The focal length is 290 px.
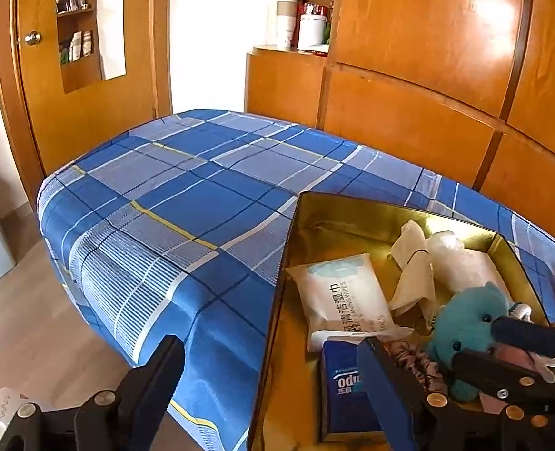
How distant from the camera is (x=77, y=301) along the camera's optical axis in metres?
0.457

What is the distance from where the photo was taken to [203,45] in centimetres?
133.6

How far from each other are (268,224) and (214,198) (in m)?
0.091

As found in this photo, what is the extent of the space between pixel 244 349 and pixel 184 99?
174.5 cm

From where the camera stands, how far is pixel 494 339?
148 millimetres

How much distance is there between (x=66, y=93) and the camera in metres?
1.074

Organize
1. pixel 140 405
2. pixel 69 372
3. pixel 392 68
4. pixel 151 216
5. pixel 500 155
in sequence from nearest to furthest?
pixel 140 405 → pixel 151 216 → pixel 500 155 → pixel 392 68 → pixel 69 372

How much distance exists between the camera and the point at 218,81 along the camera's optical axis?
1415 millimetres

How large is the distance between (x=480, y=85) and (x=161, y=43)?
5.460ft

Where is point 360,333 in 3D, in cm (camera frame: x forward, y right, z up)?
(20.5, 6.3, -8.0)

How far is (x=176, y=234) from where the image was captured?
316mm

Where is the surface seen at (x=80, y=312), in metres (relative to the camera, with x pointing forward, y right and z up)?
(0.491, -0.413, -0.170)

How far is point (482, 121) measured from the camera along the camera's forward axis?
1.451 feet

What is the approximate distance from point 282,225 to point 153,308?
0.177m

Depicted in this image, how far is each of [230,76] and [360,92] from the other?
1010 mm

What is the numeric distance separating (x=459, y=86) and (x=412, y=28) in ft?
0.476

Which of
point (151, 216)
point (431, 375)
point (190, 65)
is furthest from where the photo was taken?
point (190, 65)

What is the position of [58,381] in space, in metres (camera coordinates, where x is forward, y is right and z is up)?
(0.589, -0.648, -0.437)

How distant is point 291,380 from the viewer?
0.648 feet

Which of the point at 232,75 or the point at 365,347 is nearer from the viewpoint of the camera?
the point at 365,347

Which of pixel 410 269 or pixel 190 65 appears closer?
pixel 410 269

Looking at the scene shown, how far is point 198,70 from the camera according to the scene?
144.6 cm

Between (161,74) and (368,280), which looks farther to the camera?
(161,74)
